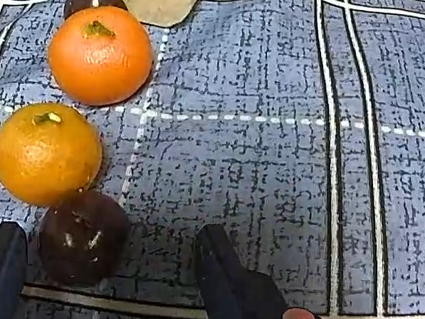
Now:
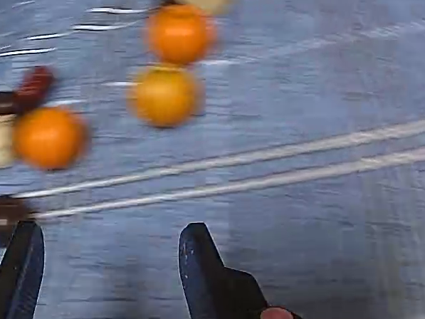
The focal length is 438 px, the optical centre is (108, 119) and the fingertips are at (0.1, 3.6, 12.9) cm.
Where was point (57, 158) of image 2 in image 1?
out of view
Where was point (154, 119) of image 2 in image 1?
[15, 191]
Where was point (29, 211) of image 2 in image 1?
out of view
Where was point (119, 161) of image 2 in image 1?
out of view
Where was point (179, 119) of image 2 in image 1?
[52, 202]
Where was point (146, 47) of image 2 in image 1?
[46, 55]
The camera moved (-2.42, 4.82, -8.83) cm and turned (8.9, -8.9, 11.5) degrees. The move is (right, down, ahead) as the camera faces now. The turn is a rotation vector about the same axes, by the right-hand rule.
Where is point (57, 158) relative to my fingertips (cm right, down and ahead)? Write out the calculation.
In image 1: out of view, so can't triangulate
Depth by eye ≈ 22.4 cm
Right of the camera = (x − centre x) × depth / focal length = (57 − 108) × 22.4 / 438 = -2.6 cm
Down from the camera = (y − centre y) × depth / focal length = (158 − 119) × 22.4 / 438 = 2.0 cm
From the fingertips = (right, down, depth) − fingertips = (-2.6, 2.0, 22.4) − (0.1, 3.6, 12.9) = (-2.7, -1.6, 9.5) cm
Between the fingers? no
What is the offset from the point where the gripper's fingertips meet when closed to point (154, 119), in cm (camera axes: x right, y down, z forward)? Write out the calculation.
In image 1: (15, 191)
Lens distortion: small
Corrected for the turn = (15, 191) rotated by (-8.9, 8.9, -11.5) degrees = (105, 272)
Parallax in y = 272 − 119 = 153 px
Pixels from centre = 272 − 119 = 153 px
Depth = (focal length × move down − pixels from centre × move ahead) / parallax = (438 × 4.82 − 153 × (-8.83)) / 153 = (2111.16 − (-1350.99)) / 153 = 3462.15 / 153 = 22.6 cm
Right of the camera = (x − centre x) × depth / focal length = (154 − 108) × 22.6 / 438 = 2.4 cm
Down from the camera = (y − centre y) × depth / focal length = (119 − 119) × 22.6 / 438 = 0.0 cm
From the fingertips = (right, down, depth) − fingertips = (2.4, 0.0, 22.6) − (0.1, 3.6, 12.9) = (2.3, -3.6, 9.7) cm
Between the fingers? no
